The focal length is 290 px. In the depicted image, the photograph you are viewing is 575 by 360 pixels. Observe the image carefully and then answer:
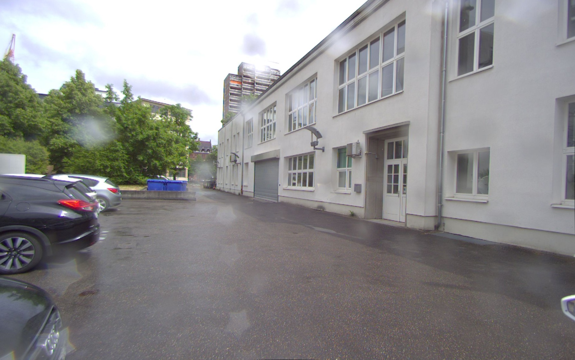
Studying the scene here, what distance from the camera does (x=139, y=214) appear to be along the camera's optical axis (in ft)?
37.5

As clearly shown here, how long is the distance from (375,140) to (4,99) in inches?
1568

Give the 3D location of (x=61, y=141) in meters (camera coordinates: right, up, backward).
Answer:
(-26.29, 4.49, -33.96)

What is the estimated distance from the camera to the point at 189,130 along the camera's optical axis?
56.3 m

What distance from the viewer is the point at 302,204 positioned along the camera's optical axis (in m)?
17.5

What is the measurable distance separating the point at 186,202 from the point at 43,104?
37498 millimetres

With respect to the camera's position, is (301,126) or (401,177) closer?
(401,177)

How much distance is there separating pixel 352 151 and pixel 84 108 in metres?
37.7

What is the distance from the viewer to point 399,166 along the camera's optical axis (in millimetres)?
11575

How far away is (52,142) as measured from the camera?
33788mm

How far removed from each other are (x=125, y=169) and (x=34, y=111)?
676 inches

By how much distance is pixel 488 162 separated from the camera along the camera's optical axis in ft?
26.7

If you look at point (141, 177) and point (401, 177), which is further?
point (141, 177)

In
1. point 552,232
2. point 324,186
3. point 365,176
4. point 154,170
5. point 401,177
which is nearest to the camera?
point 552,232

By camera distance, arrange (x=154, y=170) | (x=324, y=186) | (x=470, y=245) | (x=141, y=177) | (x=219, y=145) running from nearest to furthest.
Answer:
(x=470, y=245)
(x=324, y=186)
(x=141, y=177)
(x=154, y=170)
(x=219, y=145)

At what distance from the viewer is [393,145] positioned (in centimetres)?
1202

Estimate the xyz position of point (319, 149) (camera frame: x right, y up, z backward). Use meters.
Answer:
(1.61, 1.69, -15.90)

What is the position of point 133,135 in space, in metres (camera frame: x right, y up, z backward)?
(-13.02, 3.73, -24.56)

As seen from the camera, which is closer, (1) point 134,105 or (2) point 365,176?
(2) point 365,176

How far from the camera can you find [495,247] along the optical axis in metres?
8.02

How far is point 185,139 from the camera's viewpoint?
55.6 metres

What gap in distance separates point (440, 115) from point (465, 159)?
5.03 m

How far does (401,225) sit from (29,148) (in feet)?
86.9
